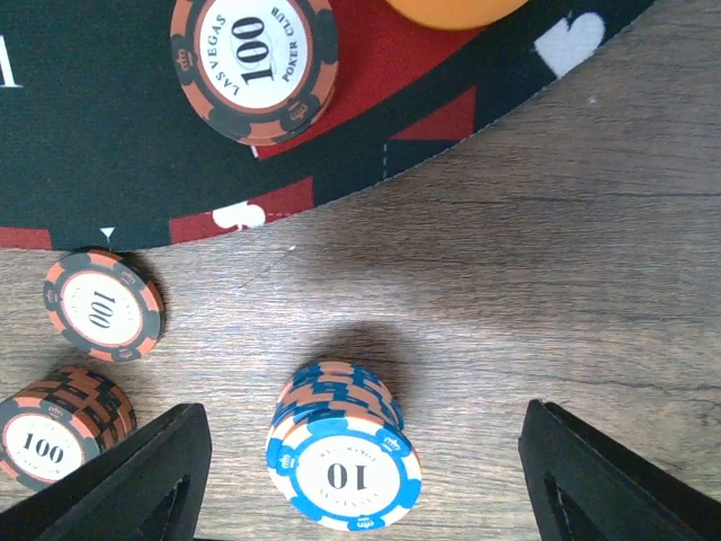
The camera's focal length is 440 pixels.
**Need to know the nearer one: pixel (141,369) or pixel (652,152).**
pixel (652,152)

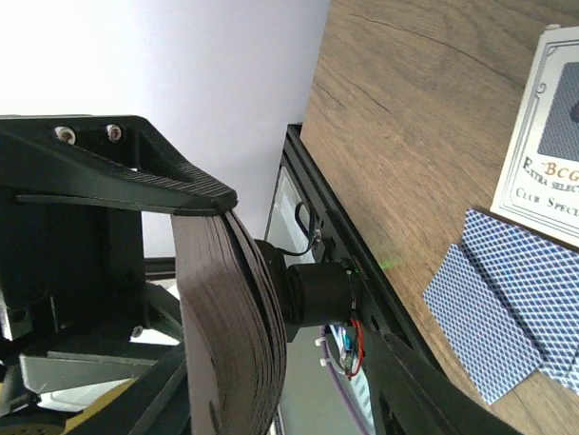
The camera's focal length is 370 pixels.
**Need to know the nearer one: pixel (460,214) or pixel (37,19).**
pixel (460,214)

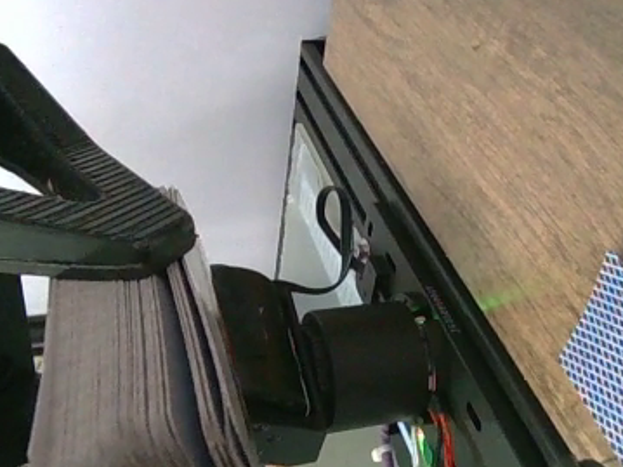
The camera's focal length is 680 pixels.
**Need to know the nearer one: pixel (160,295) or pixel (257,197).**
pixel (160,295)

